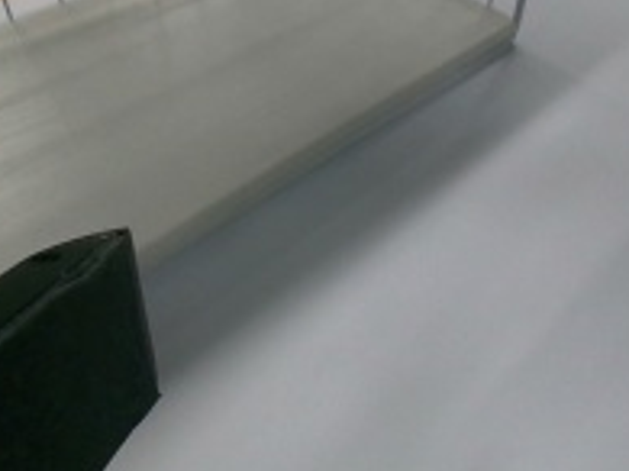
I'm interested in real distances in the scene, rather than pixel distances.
Prompt: how far apart point column 204, row 469 and point column 446, row 243
Response: 12.4 centimeters

Prompt: From the camera, how far is point column 204, row 469?
Response: 20.8 centimeters

Prompt: i need the depth for point column 249, row 259
Response: 26.5 centimeters

Prompt: Does point column 230, row 37 or point column 446, row 243 sit farther from the camera?
Response: point column 230, row 37

Prompt: In this picture, how far from the camera is point column 388, row 8?
Response: 36.9 centimeters

Prompt: Camera distance of point column 604, row 317?
Response: 24.6 centimeters

Prompt: What's the distance from my viewpoint to point column 195, row 243?
Response: 26.7 centimeters

